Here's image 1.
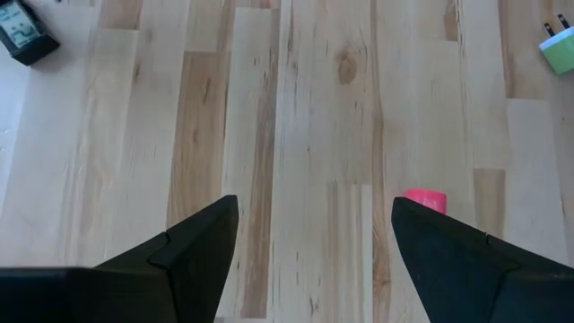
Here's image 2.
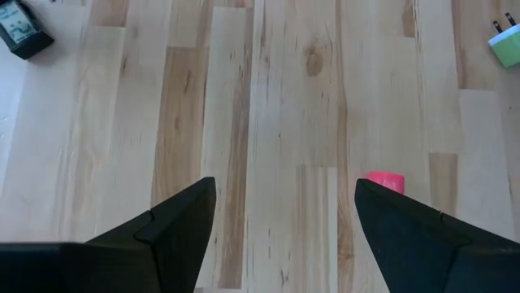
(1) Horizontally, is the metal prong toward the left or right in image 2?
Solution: right
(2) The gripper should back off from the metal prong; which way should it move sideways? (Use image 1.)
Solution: left
